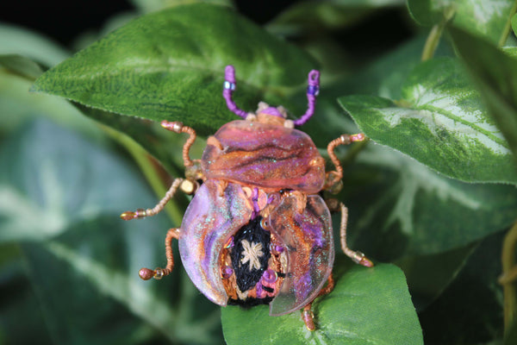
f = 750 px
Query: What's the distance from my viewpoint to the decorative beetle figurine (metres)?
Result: ~0.175 metres
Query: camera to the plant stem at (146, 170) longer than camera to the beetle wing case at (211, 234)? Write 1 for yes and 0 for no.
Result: 1
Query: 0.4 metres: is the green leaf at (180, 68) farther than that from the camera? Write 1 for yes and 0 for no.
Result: 0
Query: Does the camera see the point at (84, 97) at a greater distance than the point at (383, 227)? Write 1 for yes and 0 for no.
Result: 0
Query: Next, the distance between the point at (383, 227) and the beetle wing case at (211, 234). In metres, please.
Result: ~0.069 metres
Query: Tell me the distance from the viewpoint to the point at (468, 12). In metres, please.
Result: ~0.198 metres
